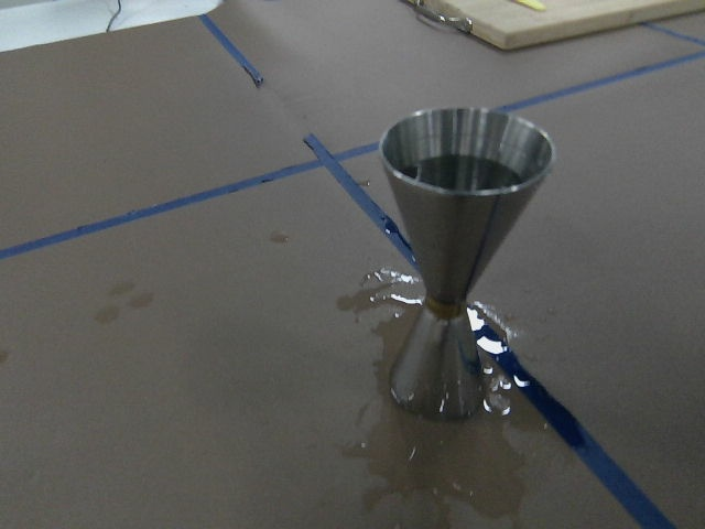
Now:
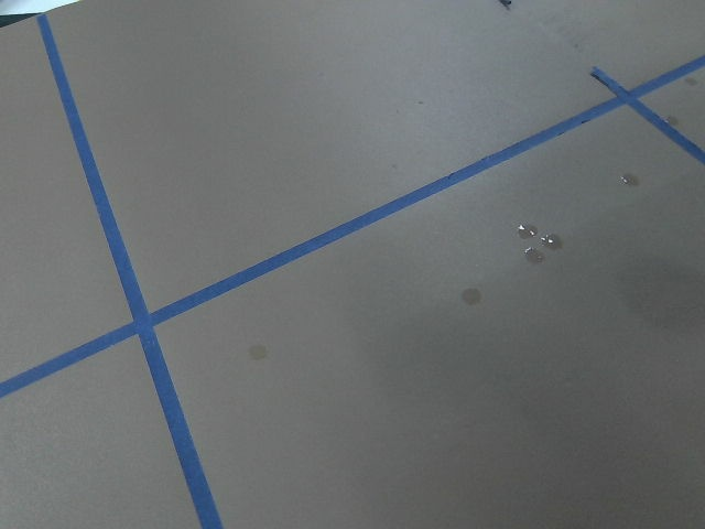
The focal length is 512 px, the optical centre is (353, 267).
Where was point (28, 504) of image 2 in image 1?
out of view
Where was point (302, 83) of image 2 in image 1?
out of view
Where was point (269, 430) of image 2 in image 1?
out of view
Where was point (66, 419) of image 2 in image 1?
out of view
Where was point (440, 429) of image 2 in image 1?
out of view
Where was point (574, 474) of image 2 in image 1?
out of view
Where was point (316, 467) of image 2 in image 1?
out of view
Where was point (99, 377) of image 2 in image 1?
out of view
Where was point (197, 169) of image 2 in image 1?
out of view
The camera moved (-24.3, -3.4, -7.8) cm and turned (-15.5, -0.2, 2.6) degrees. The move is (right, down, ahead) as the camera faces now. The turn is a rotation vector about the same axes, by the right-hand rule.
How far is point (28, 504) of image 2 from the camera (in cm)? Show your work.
Match in image 1: out of view, so can't triangulate
Estimated depth ≈ 28.0 cm
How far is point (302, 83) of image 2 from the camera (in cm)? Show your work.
Match in image 1: out of view, so can't triangulate
Estimated depth ≈ 44.3 cm
